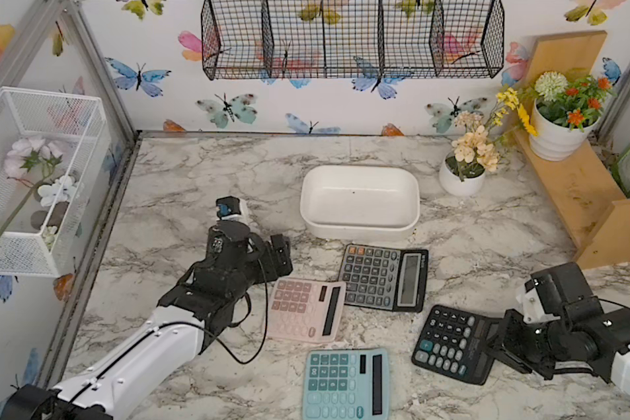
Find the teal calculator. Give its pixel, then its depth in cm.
(341, 386), 83.4 cm
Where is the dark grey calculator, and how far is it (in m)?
(392, 278), 0.963 m
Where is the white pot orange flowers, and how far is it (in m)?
(566, 108), 0.999 m
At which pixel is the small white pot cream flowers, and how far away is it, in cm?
(470, 159), 97.8 cm
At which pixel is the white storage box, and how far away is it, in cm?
(340, 203), 108.8 cm
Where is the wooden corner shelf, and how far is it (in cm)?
(608, 225), 86.4 cm
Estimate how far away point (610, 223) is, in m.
0.861
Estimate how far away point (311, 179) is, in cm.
107.3
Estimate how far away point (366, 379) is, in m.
0.837
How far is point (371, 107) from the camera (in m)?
1.177
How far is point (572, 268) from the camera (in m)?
0.663
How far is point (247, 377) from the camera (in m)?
0.865
